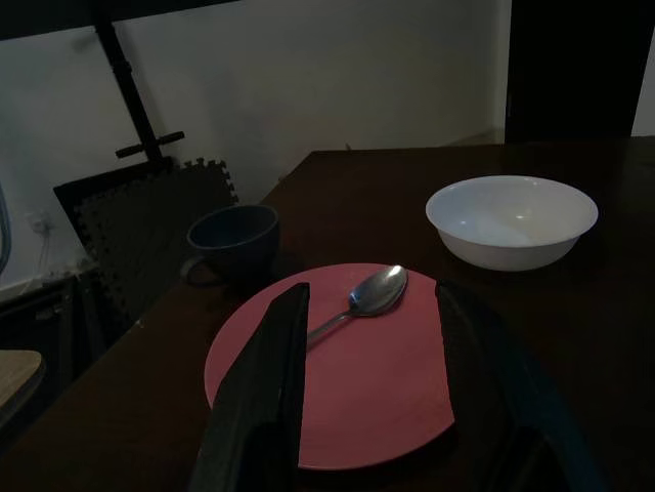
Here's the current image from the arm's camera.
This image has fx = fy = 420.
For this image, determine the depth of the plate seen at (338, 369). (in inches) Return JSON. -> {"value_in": 12.0}
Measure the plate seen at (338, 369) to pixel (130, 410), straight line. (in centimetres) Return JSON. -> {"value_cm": 15.7}
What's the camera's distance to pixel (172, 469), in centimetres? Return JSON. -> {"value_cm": 25.3}
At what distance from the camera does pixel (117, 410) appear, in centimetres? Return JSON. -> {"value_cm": 30.9}
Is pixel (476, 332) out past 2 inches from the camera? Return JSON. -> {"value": true}
